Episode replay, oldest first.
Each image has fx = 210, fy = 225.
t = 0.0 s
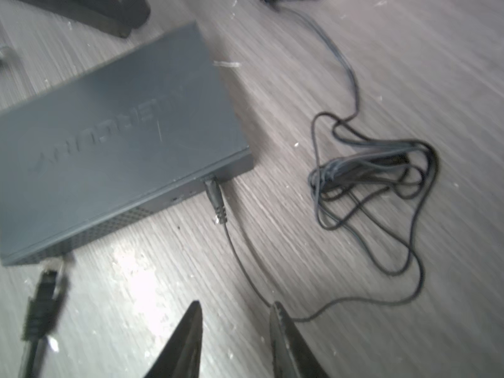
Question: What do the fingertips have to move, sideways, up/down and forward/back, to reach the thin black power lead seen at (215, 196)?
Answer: 1 cm left, 3 cm up, 5 cm forward

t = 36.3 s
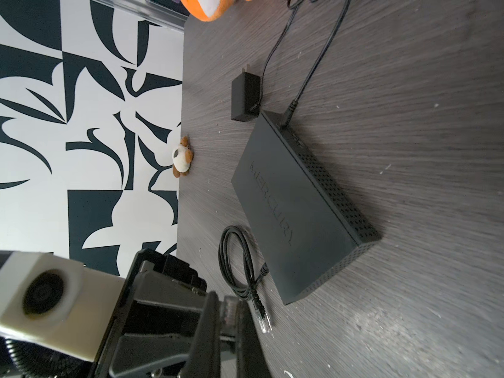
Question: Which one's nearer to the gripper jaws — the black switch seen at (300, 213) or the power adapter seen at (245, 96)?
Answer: the black switch

